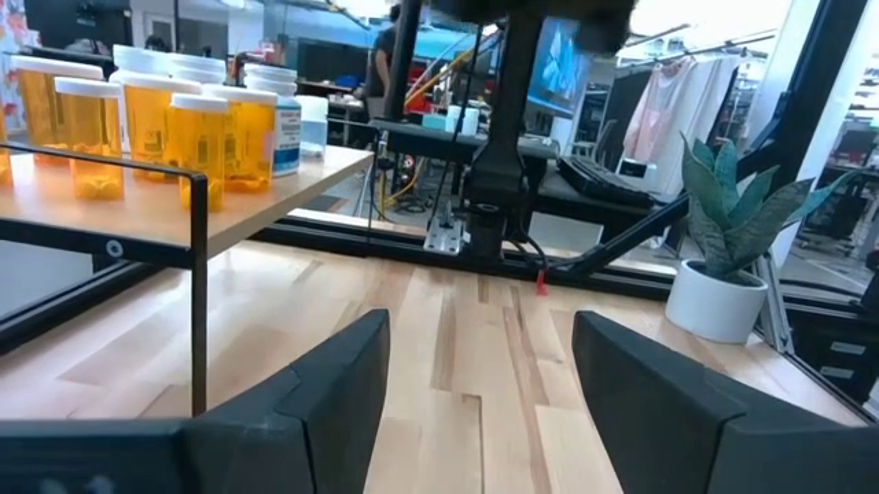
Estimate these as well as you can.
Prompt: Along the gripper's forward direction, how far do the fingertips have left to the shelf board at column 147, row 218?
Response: around 121 mm

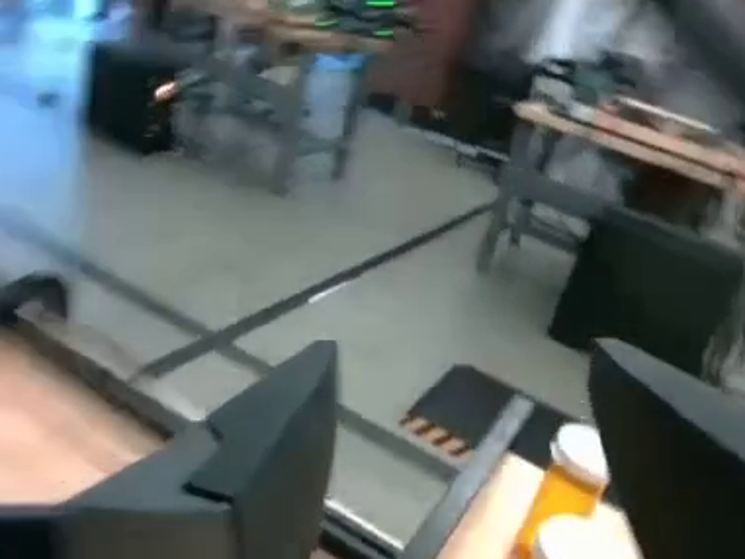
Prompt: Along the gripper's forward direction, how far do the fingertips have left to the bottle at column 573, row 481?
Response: around 119 mm

